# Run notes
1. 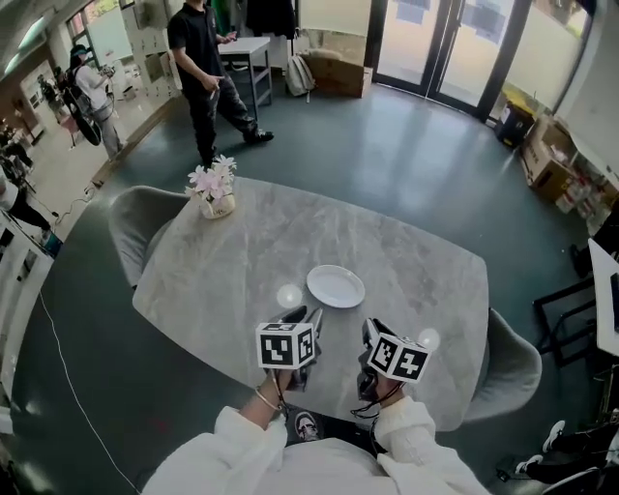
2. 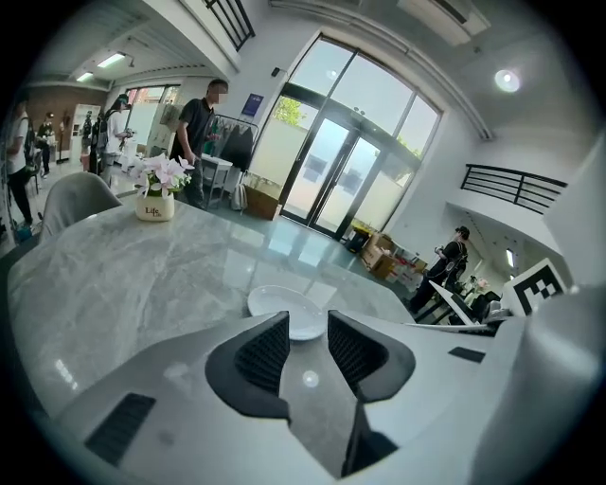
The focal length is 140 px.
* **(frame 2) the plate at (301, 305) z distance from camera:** 0.3 metres
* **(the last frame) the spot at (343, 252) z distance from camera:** 3.0 metres
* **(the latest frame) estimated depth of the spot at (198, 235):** 0.4 metres
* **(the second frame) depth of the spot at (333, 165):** 2.8 metres
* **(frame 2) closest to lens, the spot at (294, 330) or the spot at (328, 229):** The spot at (294, 330)
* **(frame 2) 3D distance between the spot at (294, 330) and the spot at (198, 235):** 0.4 metres
